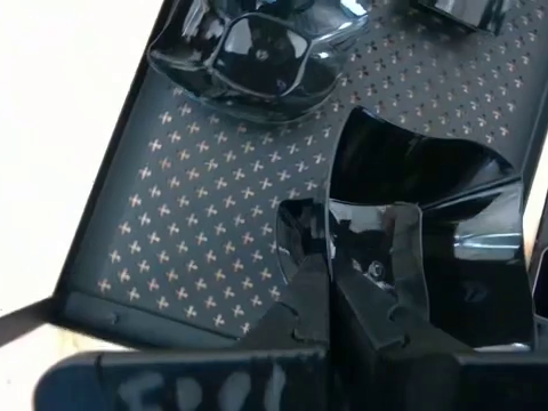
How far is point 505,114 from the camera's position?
0.220 meters

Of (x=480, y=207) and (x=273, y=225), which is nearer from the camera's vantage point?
(x=480, y=207)

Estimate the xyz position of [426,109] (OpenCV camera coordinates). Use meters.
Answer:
(0.092, -0.058, 0.217)

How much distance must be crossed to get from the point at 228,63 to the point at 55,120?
10.0 cm

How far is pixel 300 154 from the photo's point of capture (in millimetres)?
212

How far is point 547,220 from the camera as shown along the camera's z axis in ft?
0.714

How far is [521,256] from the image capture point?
12.6 cm

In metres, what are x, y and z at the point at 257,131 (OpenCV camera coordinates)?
(-0.009, -0.042, 0.211)

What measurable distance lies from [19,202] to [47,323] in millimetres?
66

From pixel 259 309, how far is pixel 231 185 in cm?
7.2

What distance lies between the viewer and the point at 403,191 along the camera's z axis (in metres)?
0.138

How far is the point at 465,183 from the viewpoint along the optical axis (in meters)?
0.133

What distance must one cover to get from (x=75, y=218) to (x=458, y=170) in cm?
19.0

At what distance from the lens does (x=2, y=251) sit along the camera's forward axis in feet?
0.662

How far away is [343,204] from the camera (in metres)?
0.136

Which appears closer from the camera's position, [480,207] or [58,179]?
[480,207]

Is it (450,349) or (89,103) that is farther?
(89,103)
